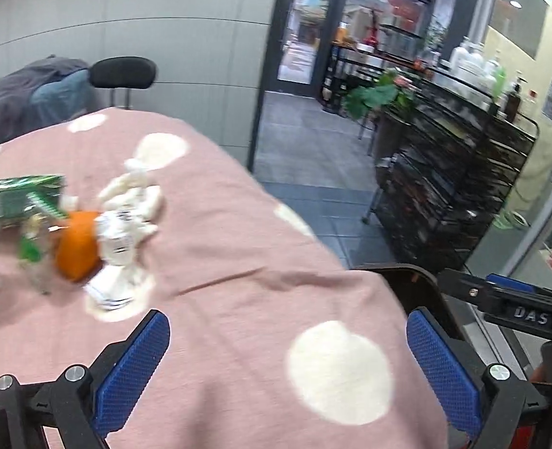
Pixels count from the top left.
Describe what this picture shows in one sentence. A gripper with blue-padded fingers reaches over a table covered in a pink cloth with pale spots, with a few small items on the left and a dark rack of bottles in the background.
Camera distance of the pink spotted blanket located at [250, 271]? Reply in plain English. The estimated depth of the pink spotted blanket located at [250, 271] from the camera is 8.1 inches.
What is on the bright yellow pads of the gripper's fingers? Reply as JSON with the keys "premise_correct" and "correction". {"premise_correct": false, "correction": "The pads on the gripper's fingers are blue, not yellow."}
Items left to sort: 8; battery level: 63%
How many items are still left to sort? 8 items
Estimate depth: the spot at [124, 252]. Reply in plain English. The distance between the lens and the spot at [124, 252] is 8.9 inches.
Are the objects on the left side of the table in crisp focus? No, they look blurred.
